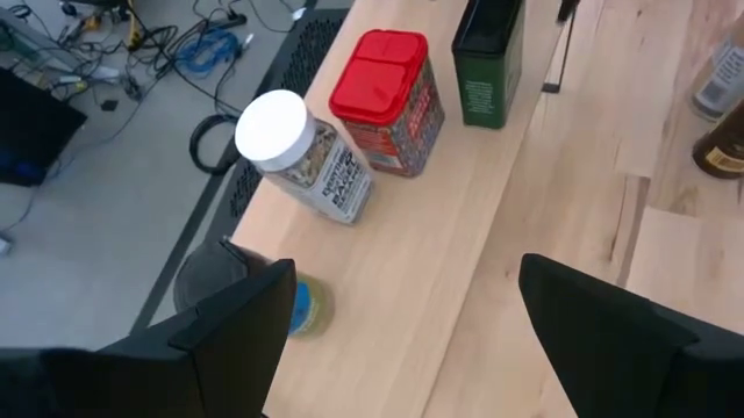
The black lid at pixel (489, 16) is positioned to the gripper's right.
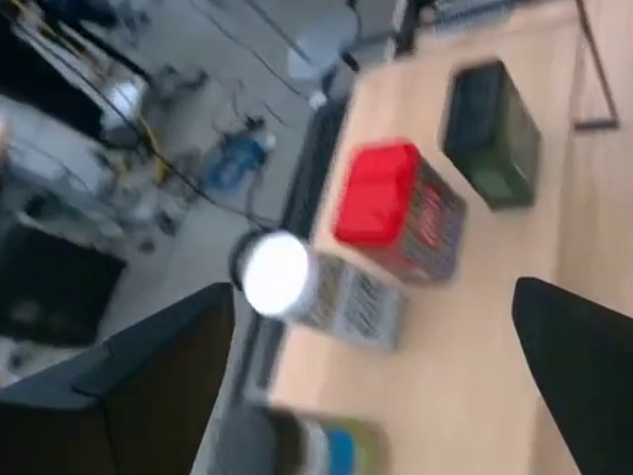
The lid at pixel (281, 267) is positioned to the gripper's left.
